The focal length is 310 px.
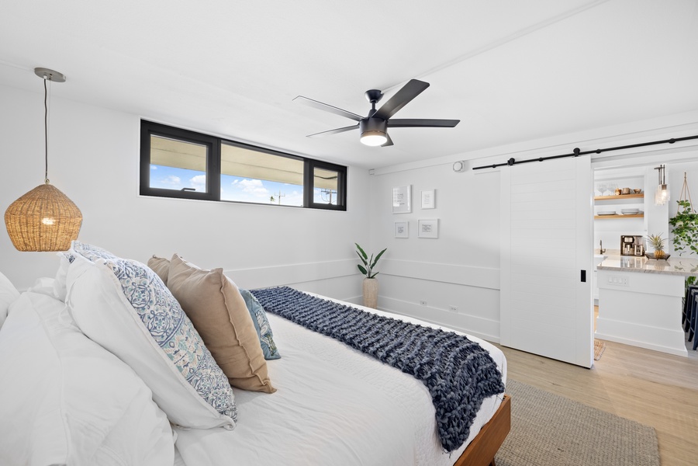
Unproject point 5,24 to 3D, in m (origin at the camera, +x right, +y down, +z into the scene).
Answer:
(-1.77, -1.07, 1.59)

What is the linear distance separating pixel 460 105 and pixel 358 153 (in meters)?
1.72

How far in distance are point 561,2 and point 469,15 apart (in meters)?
0.39

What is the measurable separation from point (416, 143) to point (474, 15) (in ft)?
6.89

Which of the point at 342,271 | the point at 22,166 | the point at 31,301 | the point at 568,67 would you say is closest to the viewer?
the point at 31,301

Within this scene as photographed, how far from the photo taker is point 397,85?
2150mm

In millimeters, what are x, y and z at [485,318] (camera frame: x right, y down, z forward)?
(1698, 1053, 3832)

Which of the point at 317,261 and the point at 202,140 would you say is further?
the point at 317,261

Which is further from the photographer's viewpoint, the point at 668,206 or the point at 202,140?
the point at 668,206

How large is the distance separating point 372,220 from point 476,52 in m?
3.47

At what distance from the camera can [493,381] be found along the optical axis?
154 cm

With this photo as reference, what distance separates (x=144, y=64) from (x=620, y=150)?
157 inches

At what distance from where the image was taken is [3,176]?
7.31ft

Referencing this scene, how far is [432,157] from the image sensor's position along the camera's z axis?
13.9 feet

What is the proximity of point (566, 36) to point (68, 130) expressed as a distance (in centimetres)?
349

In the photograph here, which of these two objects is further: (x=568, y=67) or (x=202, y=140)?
(x=202, y=140)

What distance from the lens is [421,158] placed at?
4.32m

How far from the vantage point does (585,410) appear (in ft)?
7.68

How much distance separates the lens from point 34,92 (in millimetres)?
2336

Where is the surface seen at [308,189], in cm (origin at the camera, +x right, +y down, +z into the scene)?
(-56, -59, 423)

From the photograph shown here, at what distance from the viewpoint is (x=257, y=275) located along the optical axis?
11.8 feet

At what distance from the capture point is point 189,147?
3.24 m

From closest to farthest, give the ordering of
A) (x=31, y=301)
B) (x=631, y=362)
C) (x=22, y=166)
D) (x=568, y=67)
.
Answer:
(x=31, y=301), (x=568, y=67), (x=22, y=166), (x=631, y=362)
